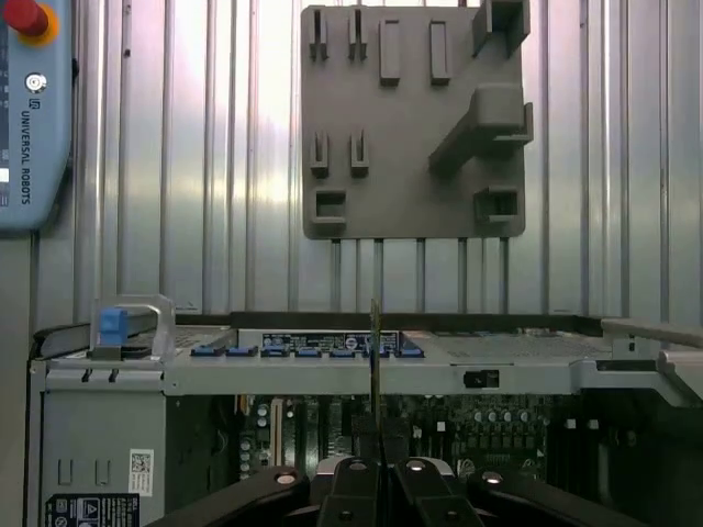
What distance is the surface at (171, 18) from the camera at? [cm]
40.7 cm
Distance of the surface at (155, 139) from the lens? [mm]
404 mm
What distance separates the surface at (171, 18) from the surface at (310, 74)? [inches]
5.6 in
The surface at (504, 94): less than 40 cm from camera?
yes
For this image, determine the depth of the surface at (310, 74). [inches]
15.8 in
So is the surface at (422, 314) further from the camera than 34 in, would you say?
no
